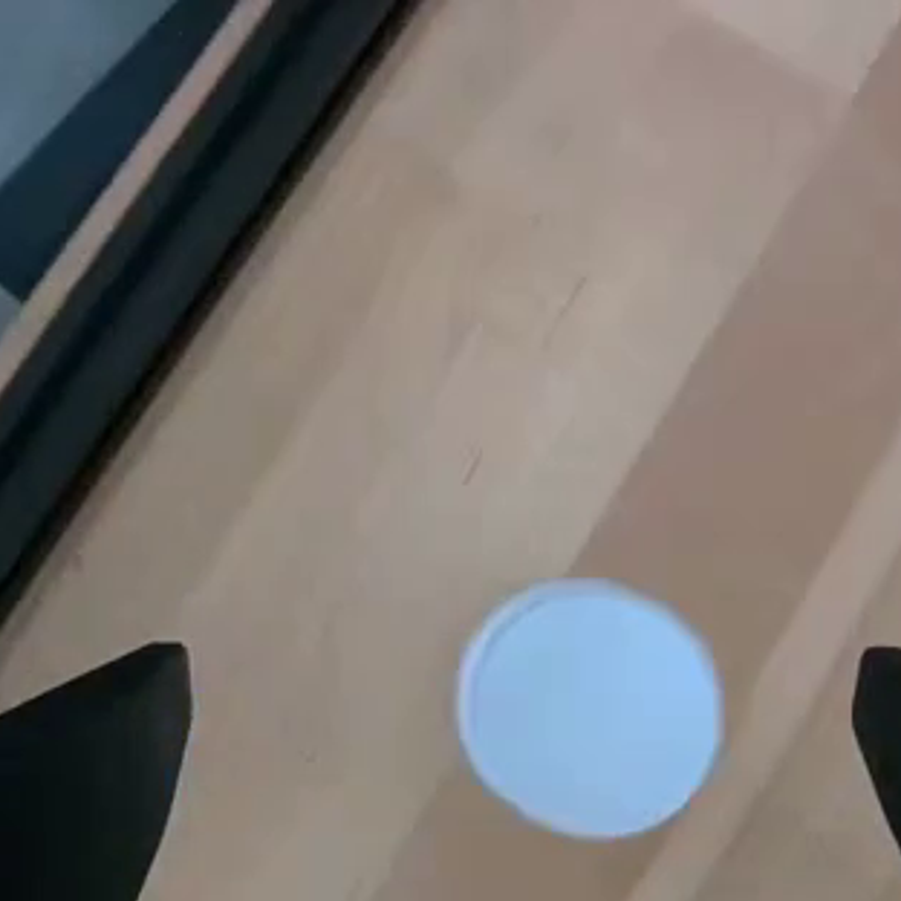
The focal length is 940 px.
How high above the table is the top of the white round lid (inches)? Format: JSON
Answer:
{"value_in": 2.8}
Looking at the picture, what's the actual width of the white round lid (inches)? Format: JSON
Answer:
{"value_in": 1.6}
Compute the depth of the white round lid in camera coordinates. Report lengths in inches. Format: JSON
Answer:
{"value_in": 5.5}
